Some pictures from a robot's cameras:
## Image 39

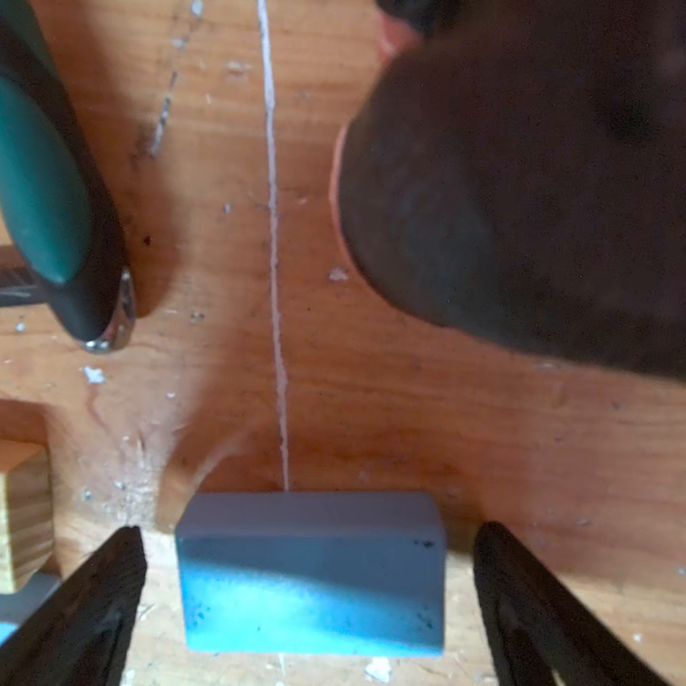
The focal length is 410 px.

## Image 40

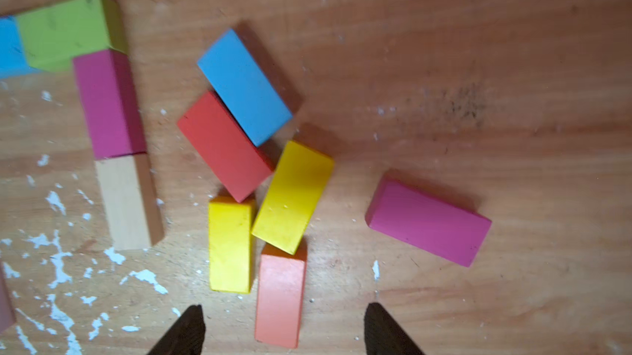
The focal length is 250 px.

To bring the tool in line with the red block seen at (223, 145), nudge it left.
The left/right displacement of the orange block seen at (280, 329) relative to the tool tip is 4 millimeters left.
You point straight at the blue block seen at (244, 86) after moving 26 millimeters left and 66 millimeters up.
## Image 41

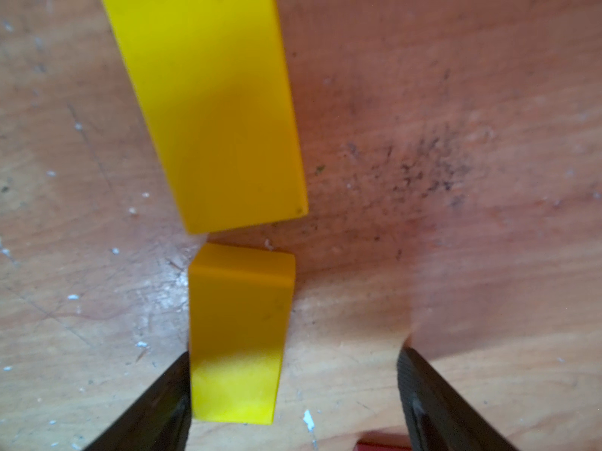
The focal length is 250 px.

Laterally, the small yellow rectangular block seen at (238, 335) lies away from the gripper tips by 18 millimeters left.
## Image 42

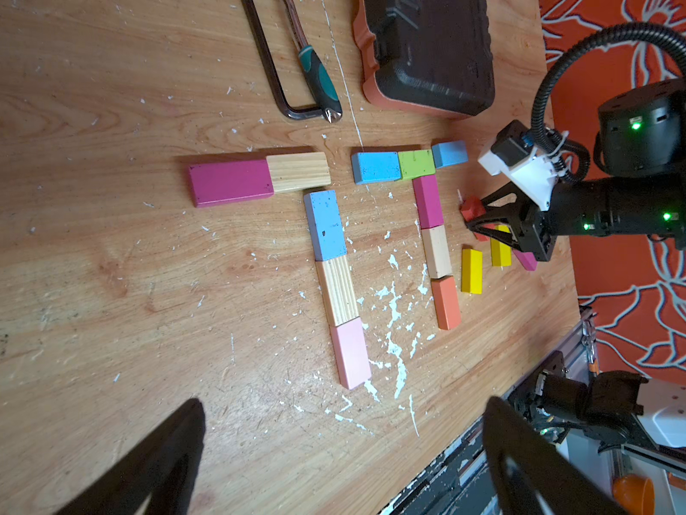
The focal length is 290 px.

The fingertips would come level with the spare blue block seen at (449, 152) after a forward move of 336 millimeters.
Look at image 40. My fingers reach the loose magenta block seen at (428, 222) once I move 81 millimeters right, 2 millimeters up and 55 millimeters forward.
